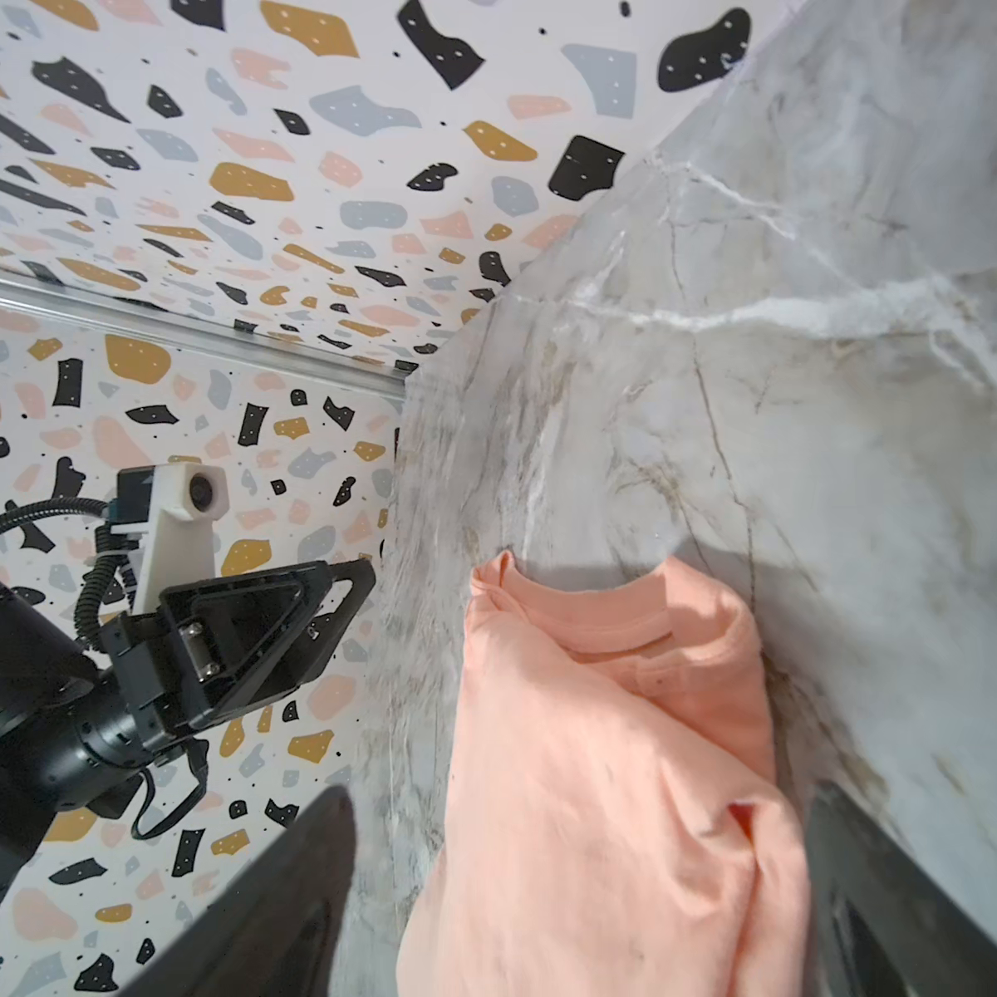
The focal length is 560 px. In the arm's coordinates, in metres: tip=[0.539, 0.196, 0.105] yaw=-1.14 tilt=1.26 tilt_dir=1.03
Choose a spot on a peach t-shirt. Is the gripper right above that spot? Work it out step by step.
Peach t-shirt: at (621, 863)
Spot straight below the gripper: (870, 799)
Gap right in the picture ≈ -0.060 m
Gap up in the picture ≈ -0.016 m
Picture right, in the arm's axes = (cos(yaw), sin(yaw)) = (cos(-1.14), sin(-1.14)) = (0.418, -0.909)
Picture up, in the arm's axes = (-sin(yaw), cos(yaw)) = (0.909, 0.418)
Move = gap right × picture right + gap up × picture up = -0.060 × (0.418, -0.909) + (-0.016) × (0.909, 0.418) = (-0.040, 0.048) m
Target = tip + move = (0.539, 0.196) + (-0.040, 0.048) = (0.499, 0.244) m
Length of the move = √((-0.040)² + 0.048²) = 0.062 m
Lined up (within 0.02 m)? 0.062 ≥ 0.02, so no
